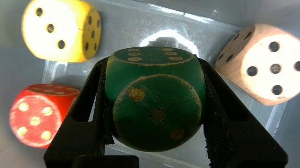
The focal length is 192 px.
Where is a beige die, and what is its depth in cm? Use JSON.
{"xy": [266, 64], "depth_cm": 13.0}
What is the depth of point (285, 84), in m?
0.13
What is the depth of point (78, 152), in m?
0.06
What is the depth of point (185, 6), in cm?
16.9
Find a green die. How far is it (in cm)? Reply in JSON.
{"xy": [155, 99], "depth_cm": 7.6}
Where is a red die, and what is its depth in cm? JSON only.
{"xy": [37, 114], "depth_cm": 16.1}
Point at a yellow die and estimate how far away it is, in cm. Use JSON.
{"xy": [61, 28], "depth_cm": 14.6}
